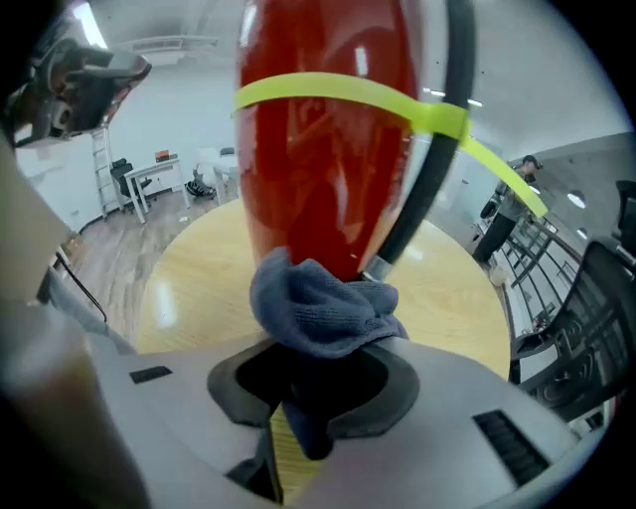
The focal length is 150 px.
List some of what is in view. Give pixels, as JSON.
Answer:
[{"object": "blue-grey cloth", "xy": [323, 303]}, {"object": "yellow-green strap", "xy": [348, 94]}]

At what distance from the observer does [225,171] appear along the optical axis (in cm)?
53.1
